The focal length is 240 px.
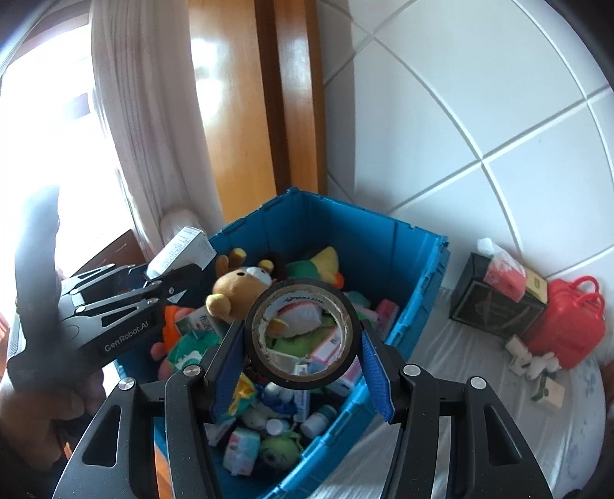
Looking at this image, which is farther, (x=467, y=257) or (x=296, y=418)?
(x=467, y=257)

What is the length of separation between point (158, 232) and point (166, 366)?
1012 mm

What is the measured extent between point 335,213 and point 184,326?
0.423 meters

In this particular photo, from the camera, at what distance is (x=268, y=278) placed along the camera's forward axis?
41.8cm

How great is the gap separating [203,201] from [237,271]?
3.441 ft

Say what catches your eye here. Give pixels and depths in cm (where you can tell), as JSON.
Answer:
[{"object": "red case", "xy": [568, 322]}, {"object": "crate", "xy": [419, 291], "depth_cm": 31.2}, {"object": "small green-white box", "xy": [548, 395]}, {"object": "red tissue pack", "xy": [505, 276]}]

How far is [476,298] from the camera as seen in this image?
1.646ft

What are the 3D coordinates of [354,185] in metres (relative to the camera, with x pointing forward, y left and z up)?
(0.695, -0.162, 0.240)

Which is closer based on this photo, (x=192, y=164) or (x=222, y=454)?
(x=222, y=454)

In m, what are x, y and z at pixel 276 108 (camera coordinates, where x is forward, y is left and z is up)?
(0.539, 0.071, 0.418)

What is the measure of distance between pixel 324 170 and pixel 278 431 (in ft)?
2.093

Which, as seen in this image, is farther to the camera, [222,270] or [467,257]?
[467,257]

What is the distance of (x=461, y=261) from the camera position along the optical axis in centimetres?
61.1

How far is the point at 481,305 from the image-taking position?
50.0 centimetres

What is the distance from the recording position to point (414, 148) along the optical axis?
1.702ft

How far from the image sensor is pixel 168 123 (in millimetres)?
1018

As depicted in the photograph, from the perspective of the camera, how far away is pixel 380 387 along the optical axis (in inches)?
3.01

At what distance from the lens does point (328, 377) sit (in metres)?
0.095
